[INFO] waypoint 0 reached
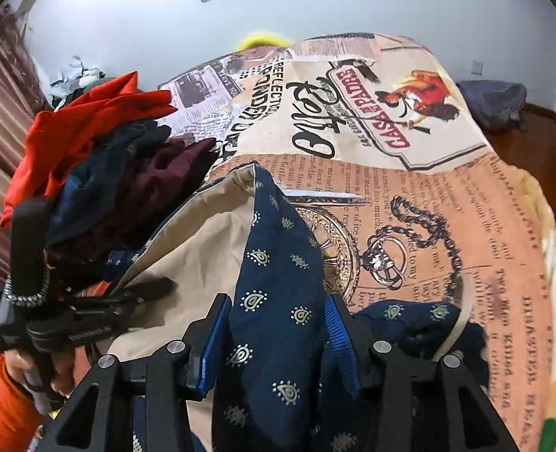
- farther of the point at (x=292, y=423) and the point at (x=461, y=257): point at (x=461, y=257)
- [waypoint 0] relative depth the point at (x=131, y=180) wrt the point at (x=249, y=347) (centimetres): 15.5
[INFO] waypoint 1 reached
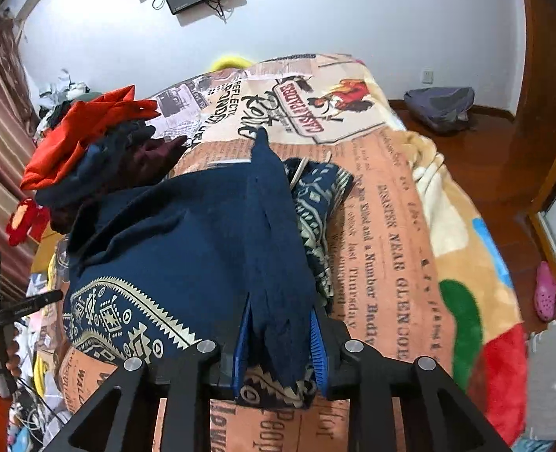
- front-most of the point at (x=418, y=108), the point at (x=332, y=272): point at (x=332, y=272)
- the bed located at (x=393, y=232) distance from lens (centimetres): 19.5
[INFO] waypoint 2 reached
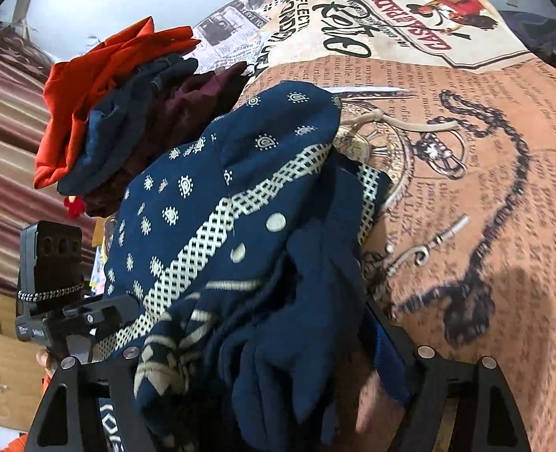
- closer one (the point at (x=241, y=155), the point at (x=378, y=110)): point at (x=241, y=155)
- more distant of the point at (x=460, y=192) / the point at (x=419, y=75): point at (x=419, y=75)
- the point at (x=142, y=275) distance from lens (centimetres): 12.6
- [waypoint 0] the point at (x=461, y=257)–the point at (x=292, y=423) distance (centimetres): 17.1
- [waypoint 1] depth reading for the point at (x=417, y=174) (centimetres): 27.6
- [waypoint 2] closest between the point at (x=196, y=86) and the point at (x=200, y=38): point at (x=196, y=86)
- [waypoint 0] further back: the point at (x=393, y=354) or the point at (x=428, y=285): point at (x=428, y=285)
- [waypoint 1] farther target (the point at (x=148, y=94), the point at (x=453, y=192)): point at (x=148, y=94)
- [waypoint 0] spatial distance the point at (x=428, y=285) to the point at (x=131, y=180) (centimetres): 32.7
